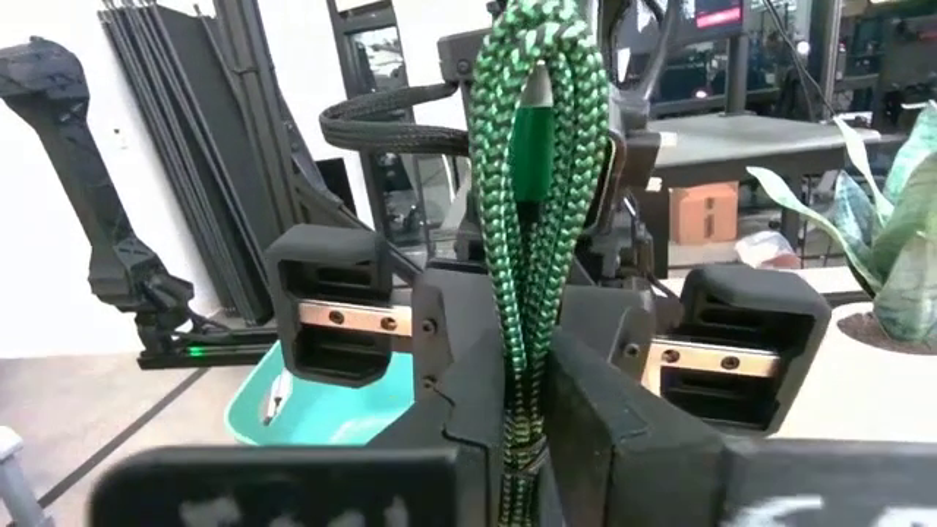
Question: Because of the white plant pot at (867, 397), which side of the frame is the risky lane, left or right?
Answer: Right

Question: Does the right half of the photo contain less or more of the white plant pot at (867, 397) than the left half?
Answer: More

